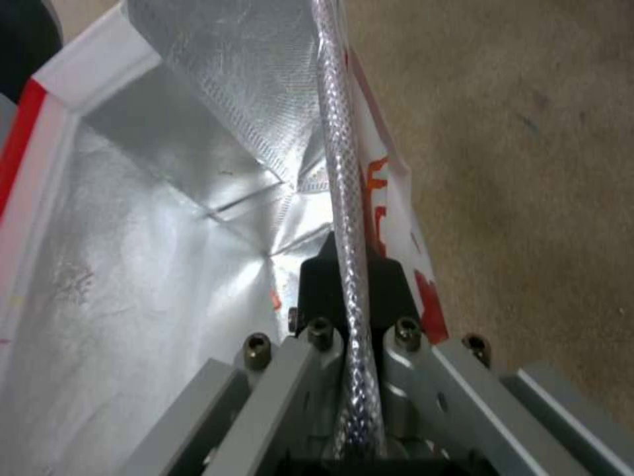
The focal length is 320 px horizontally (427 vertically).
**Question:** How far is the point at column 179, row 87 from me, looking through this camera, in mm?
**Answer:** roughly 222 millimeters

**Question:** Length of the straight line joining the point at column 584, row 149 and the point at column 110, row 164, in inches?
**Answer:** roughly 28.1 inches

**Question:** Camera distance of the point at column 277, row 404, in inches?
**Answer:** roughly 2.7 inches

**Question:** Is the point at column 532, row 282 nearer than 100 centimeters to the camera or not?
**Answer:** yes

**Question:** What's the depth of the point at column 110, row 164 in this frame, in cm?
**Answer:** roughly 24.7 centimeters

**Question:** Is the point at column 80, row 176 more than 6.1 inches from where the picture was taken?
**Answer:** yes

